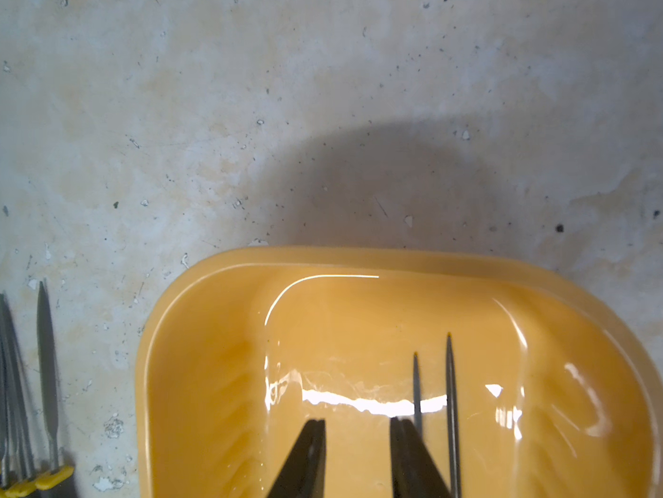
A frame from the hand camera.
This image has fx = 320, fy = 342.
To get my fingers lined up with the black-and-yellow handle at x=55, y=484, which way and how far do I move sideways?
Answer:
left 19.0 cm
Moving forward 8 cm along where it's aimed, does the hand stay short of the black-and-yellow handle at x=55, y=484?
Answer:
no
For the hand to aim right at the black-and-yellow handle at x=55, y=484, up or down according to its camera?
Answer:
down
